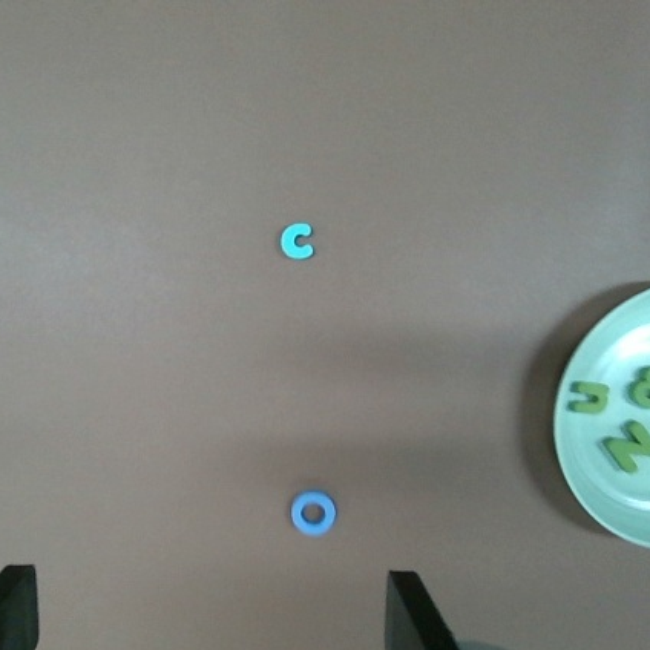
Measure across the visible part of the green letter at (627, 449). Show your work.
Actual size ≈ 3.0 cm
Edge pixels: (615, 459), (648, 434)
Size in pixels = √((648 - 615)² + (459 - 434)²) = 41 px
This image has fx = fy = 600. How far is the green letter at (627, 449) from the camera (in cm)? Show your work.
Distance = focal length · actual size / size in pixels = 600 · 3.0 / 41 = 43.9 cm
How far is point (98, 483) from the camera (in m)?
0.450
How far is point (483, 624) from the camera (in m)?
0.467
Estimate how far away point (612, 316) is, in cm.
41.7
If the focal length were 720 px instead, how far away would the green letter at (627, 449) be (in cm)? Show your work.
Distance = focal length · actual size / size in pixels = 720 · 3.0 / 41 = 52.7 cm
